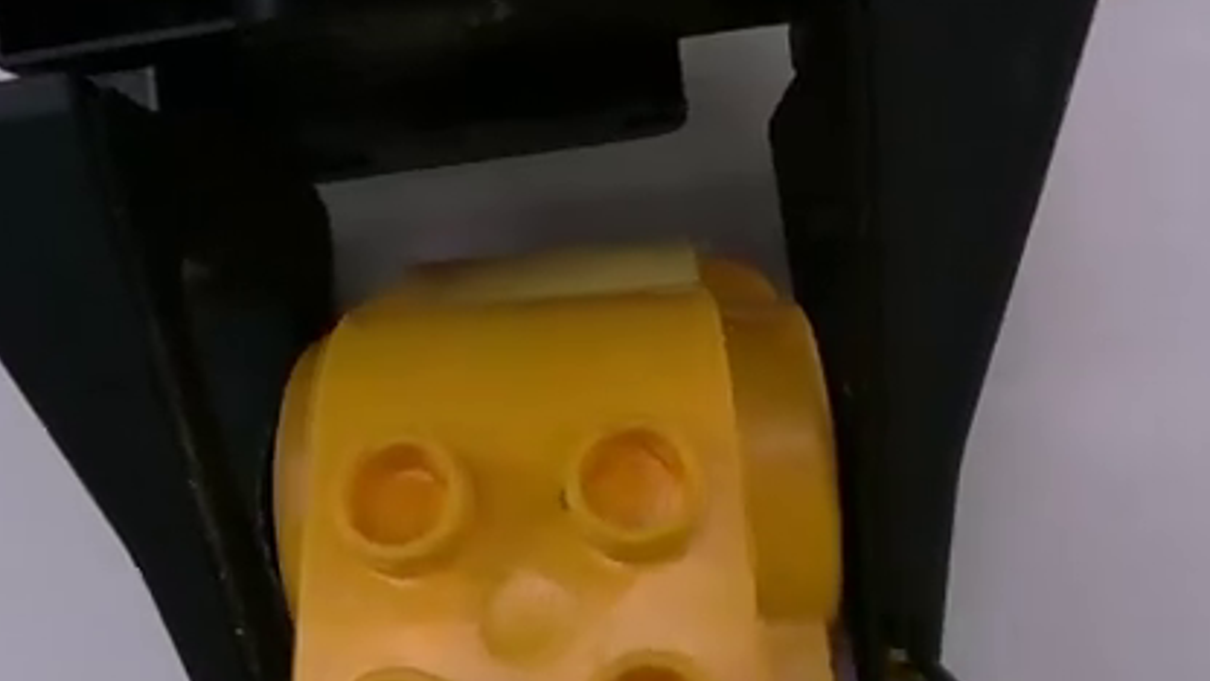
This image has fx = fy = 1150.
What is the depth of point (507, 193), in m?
0.163
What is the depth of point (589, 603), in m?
0.082
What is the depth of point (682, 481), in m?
0.081
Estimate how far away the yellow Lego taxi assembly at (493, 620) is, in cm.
8.7
